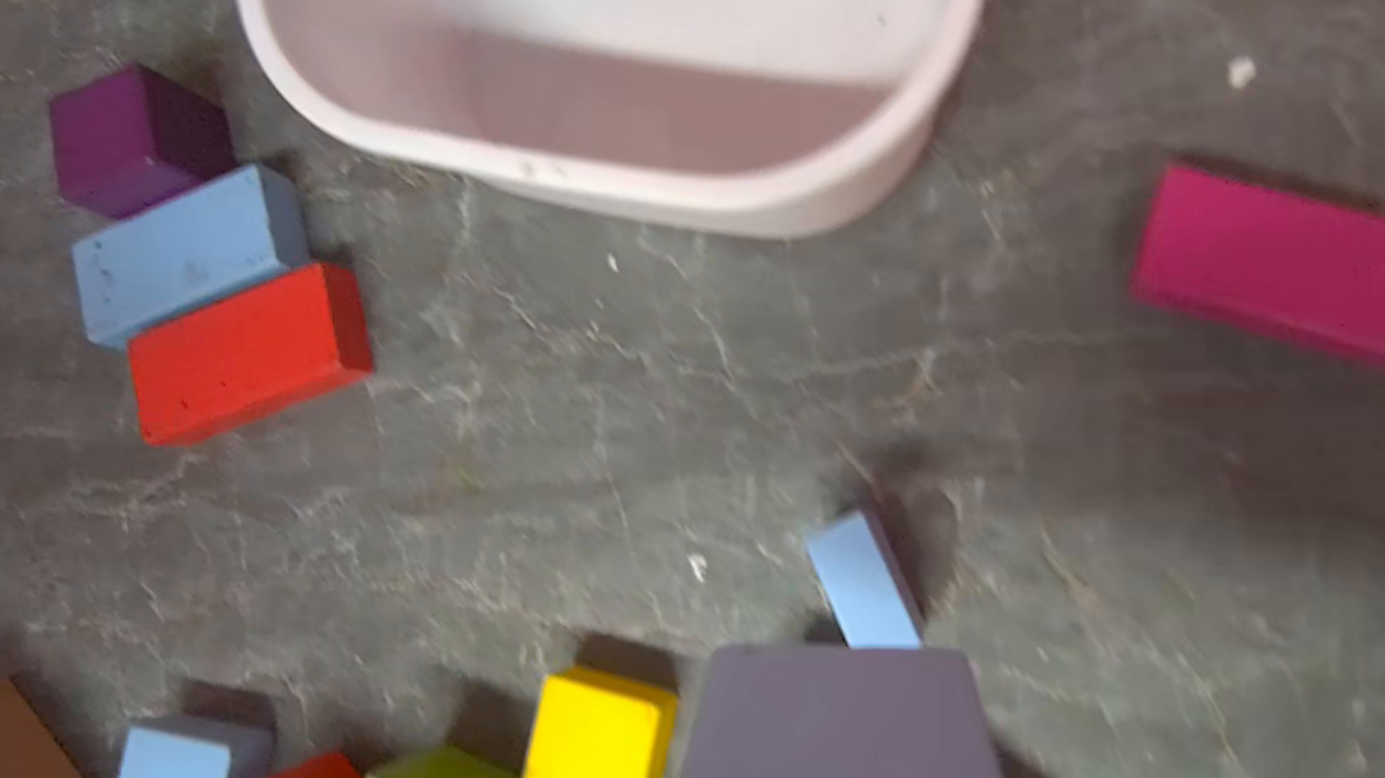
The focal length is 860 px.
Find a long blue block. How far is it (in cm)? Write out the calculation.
Position in the image: (219, 240)
Edges: (80, 304), (298, 204)
Apparent span = sqrt((298 - 80)**2 + (304 - 204)**2) = 240 px
True span ~ 6.5 cm
Distance = focal length * true span / apparent span = 860 * 6.5 / 240 = 23.3 cm
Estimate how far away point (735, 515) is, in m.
0.221
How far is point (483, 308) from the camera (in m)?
0.239
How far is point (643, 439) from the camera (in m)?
0.228
